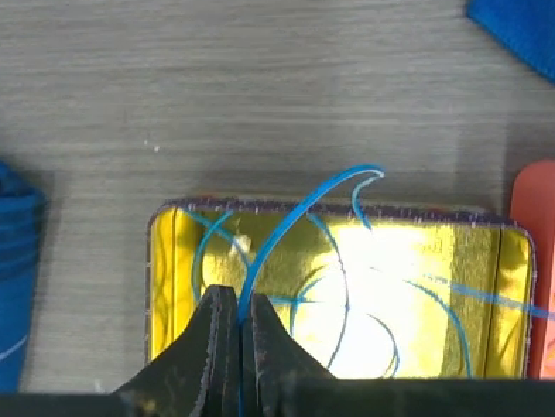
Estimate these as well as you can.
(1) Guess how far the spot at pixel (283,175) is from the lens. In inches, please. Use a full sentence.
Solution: The range from the camera to the spot at pixel (283,175) is 11.5 inches.
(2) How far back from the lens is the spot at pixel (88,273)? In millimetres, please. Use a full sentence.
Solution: The z-distance from the camera to the spot at pixel (88,273) is 307 millimetres.
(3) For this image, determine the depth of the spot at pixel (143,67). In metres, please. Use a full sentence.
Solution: From the lens, the spot at pixel (143,67) is about 0.290 metres away.
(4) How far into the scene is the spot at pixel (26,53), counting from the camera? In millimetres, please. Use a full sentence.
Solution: The spot at pixel (26,53) sits 293 millimetres from the camera.
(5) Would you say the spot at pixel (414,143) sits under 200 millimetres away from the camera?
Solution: No
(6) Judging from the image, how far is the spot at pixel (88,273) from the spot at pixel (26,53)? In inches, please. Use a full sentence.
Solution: The Euclidean distance from the spot at pixel (88,273) to the spot at pixel (26,53) measures 4.9 inches.
